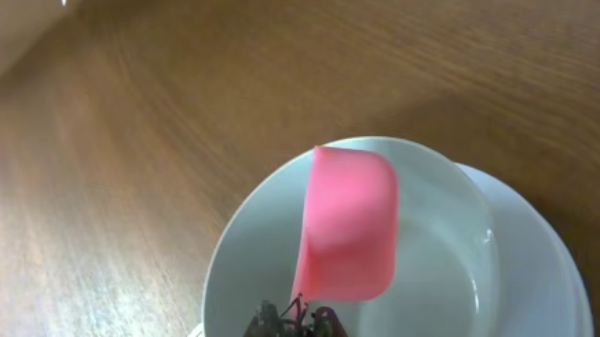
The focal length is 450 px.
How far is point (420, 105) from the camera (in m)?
0.301
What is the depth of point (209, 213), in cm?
34.3
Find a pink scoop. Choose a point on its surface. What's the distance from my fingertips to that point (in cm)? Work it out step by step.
Where the fingertips would meet: pixel (303, 329), depth ≈ 9.5 cm
Pink scoop: pixel (350, 215), depth ≈ 10.7 cm
Forward = object depth - fingertip depth = 10.7 - 9.5 = 1.2 cm
Right of the fingertips ≈ 1.1 cm
Down from the fingertips ≈ -2.3 cm
Distance = √(forward² + right² + down²) = √(1.2² + 1.1² + (-2.3)²) = 2.8 cm
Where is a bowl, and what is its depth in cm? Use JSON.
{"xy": [420, 330], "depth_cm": 18.1}
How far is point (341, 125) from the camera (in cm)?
32.6
